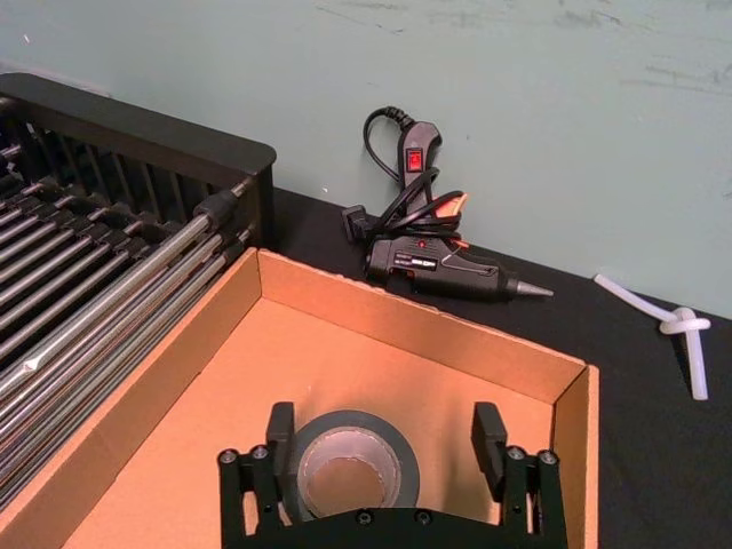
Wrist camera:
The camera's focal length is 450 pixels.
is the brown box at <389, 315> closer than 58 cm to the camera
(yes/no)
yes
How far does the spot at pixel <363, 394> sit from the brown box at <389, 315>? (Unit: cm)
4.6 cm
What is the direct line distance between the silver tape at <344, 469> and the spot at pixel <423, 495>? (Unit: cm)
3.9 cm
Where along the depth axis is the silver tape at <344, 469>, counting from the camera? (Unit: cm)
21.7 cm
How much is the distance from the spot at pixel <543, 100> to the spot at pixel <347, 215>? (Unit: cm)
14.8 cm
